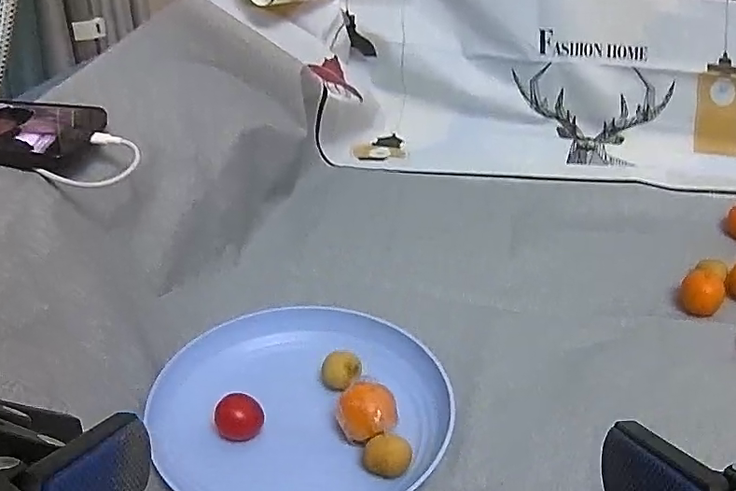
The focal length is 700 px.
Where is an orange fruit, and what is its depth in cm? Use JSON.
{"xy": [365, 409], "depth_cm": 42.7}
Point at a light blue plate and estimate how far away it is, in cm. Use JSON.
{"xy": [298, 481], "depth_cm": 41.1}
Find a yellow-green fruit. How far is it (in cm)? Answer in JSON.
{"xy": [385, 455], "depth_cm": 40.7}
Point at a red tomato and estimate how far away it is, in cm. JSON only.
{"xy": [241, 417], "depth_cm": 43.0}
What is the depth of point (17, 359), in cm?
37.9
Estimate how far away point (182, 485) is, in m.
0.395
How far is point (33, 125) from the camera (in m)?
0.468
